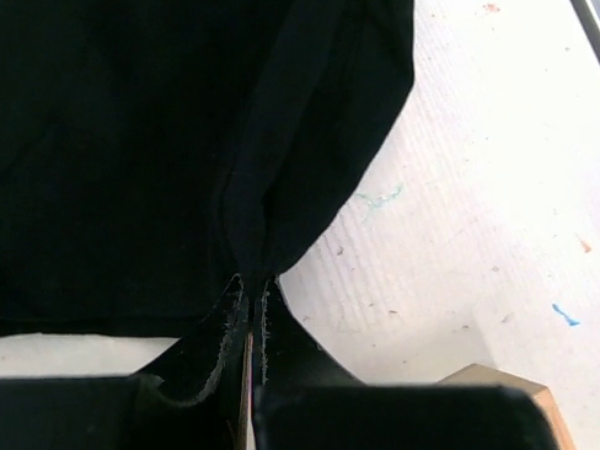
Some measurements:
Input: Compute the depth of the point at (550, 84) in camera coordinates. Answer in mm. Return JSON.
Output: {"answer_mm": 250}
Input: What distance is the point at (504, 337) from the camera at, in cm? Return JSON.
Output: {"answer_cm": 22.9}
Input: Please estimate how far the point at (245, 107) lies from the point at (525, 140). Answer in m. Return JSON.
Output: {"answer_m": 0.143}
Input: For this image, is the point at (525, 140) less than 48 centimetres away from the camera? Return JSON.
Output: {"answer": true}
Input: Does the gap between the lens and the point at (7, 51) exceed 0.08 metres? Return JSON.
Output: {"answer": true}
